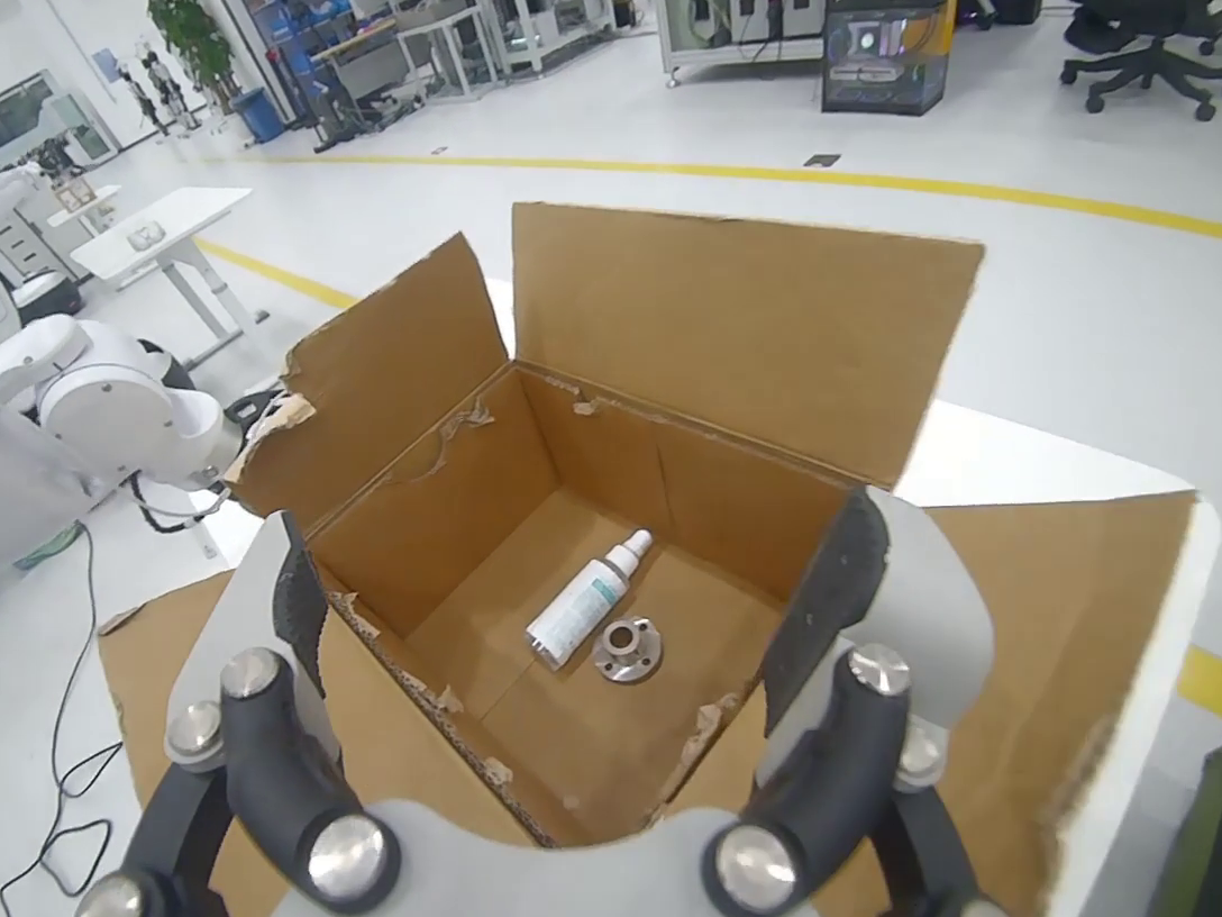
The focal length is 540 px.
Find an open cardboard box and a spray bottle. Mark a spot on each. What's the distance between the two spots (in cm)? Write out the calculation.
Open cardboard box: at (740, 337), depth ≈ 30.4 cm
Spray bottle: at (584, 600), depth ≈ 43.1 cm
Offset across the image ≈ 19.3 cm
Depth offset = 43.1 - 30.4 = 12.7 cm
Total distance = √(offset across the image² + depth offset²) = √(19.3² + 12.7²) = 23.1 cm
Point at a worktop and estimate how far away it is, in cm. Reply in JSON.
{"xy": [1046, 451], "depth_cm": 42.8}
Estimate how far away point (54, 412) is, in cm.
31.9
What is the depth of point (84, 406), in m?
0.33
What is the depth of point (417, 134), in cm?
411.8
